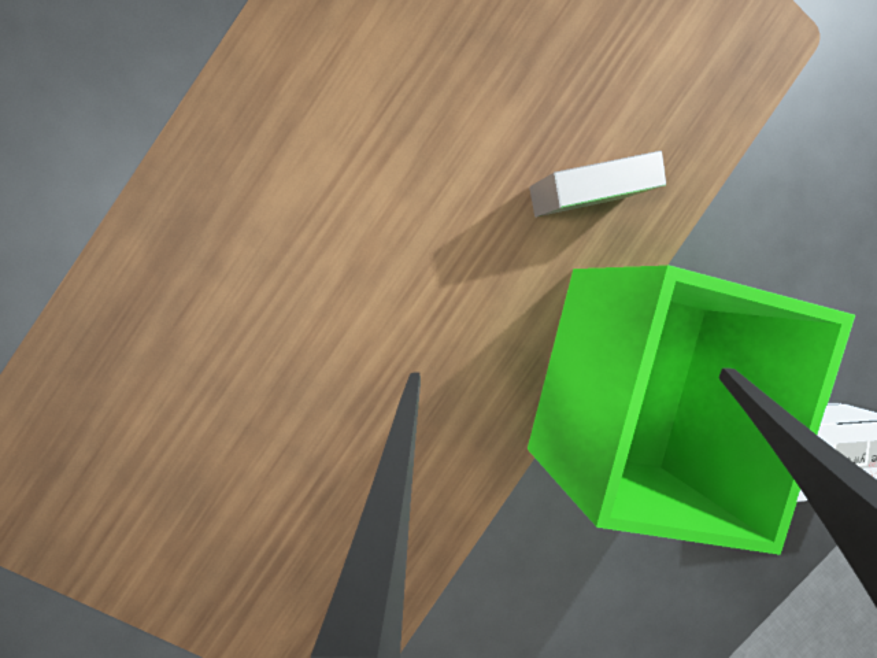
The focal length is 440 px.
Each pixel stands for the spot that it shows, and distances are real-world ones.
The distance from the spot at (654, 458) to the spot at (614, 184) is 19 centimetres.
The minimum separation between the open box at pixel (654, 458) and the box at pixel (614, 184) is 4 centimetres.
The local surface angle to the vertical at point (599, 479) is 0°.
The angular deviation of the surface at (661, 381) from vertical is 90°.
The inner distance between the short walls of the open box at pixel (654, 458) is 11 centimetres.
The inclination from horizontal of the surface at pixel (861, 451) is 0°.
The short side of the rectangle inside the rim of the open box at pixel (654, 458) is 9 centimetres.
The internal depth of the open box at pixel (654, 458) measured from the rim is 9 centimetres.
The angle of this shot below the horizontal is 79°.
